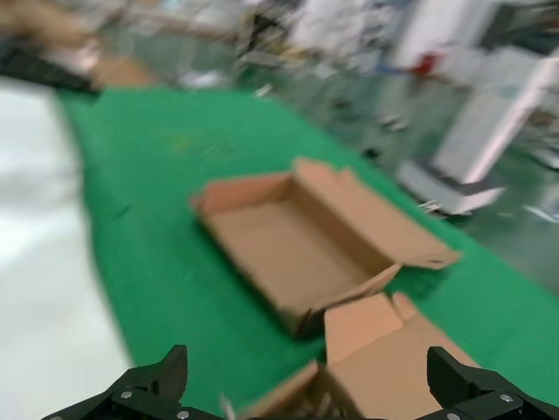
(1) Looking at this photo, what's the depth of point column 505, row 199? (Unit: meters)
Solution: 3.21 m
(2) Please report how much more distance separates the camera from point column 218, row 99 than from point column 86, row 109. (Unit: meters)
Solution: 0.27 m
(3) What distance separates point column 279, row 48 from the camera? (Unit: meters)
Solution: 4.92 m
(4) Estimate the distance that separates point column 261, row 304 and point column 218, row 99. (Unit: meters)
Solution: 0.72 m
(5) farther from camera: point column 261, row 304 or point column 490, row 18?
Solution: point column 490, row 18
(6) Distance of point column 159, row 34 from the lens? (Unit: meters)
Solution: 4.73 m
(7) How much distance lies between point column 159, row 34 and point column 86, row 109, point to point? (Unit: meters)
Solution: 4.80 m
